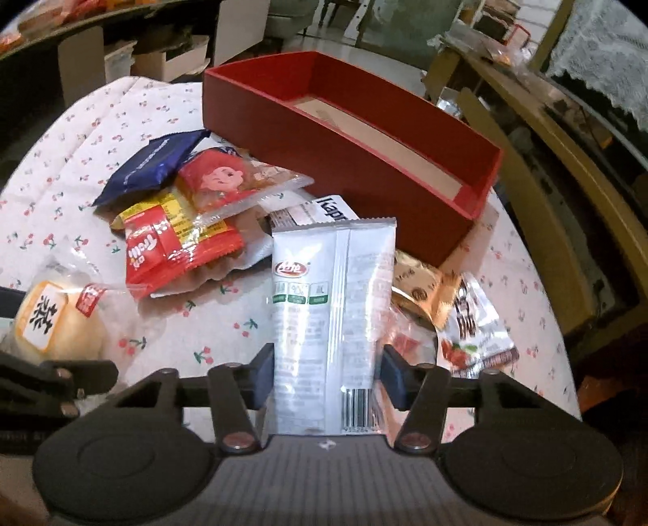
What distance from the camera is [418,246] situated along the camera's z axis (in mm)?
227

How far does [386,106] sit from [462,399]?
361 mm

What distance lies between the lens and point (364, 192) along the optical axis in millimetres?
225

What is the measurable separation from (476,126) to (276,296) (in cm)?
64.0

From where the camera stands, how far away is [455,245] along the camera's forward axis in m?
0.204

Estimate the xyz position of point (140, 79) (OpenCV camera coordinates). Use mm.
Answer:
(-277, -298, 308)

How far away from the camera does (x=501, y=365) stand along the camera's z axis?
0.600 ft

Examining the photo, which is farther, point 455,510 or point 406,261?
point 406,261

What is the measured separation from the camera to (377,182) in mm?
212

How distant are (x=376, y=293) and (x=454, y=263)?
0.508ft

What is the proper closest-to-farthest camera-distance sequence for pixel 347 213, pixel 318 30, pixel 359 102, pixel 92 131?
1. pixel 347 213
2. pixel 92 131
3. pixel 359 102
4. pixel 318 30

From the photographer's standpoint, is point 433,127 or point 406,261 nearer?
point 406,261

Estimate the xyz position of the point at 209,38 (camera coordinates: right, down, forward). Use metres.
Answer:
(-0.384, -0.792, 0.688)

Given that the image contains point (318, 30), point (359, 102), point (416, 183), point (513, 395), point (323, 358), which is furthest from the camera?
point (318, 30)

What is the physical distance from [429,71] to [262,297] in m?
1.617

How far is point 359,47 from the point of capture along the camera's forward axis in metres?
1.954

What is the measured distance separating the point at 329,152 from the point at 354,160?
2.1 centimetres

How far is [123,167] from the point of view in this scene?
0.202m

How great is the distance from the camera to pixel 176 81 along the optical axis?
677 mm

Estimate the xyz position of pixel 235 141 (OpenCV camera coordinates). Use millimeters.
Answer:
(-89, -137, 265)

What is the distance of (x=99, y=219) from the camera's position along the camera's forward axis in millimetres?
189

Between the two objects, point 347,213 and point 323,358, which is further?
point 347,213
